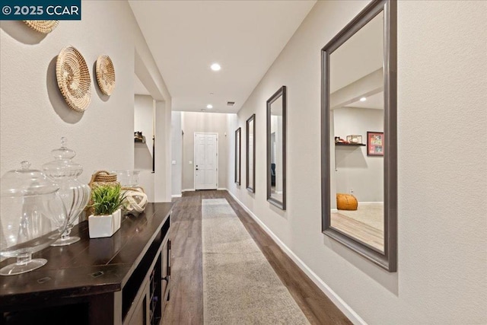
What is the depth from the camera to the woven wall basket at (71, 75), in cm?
128.0
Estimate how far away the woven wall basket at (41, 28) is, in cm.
102.2
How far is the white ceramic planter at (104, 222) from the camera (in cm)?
107.1
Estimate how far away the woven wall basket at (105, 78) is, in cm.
168.0
